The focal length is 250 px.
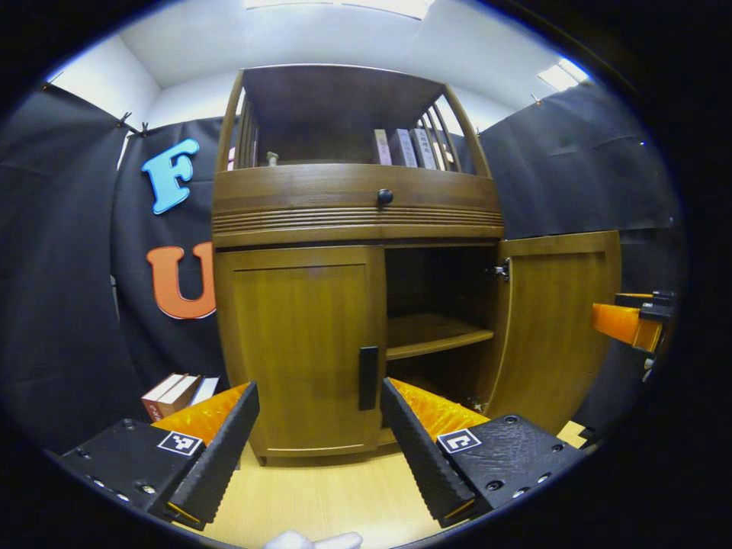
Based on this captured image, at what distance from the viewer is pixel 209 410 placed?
8.6 centimetres

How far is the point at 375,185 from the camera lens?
14.81 inches

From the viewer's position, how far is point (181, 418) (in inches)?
2.78

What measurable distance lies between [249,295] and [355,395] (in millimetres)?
272

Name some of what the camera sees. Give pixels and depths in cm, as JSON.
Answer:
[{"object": "shoe cabinet", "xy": [357, 221], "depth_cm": 36.6}]

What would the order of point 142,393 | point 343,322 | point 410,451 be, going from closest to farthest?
point 410,451
point 343,322
point 142,393

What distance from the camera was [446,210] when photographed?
0.41 meters

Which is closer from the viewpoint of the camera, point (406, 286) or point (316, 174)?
point (316, 174)

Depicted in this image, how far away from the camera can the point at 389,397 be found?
0.13 metres

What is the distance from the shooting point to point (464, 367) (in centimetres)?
57.0

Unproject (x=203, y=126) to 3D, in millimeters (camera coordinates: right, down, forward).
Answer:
(-610, -695, 647)

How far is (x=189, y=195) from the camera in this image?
2.125 ft

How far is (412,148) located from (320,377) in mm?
692

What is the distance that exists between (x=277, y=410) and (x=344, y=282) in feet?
0.96

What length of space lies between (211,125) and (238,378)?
1030 mm

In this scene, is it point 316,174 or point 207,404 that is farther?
point 316,174

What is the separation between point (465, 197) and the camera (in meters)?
0.42

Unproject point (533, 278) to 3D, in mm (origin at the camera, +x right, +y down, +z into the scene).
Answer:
(314, 7, 377)
